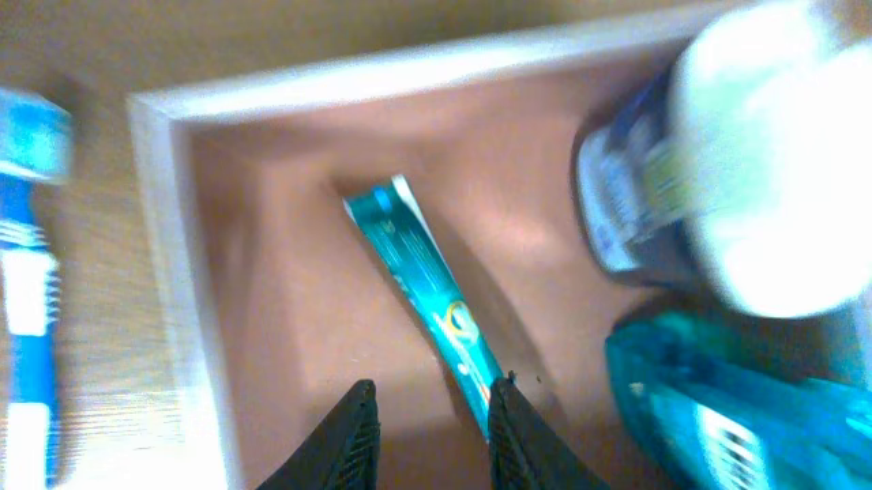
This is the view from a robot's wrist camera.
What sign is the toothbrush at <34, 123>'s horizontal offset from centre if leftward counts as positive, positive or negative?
positive
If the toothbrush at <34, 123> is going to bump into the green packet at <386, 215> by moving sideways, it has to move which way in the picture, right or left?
right
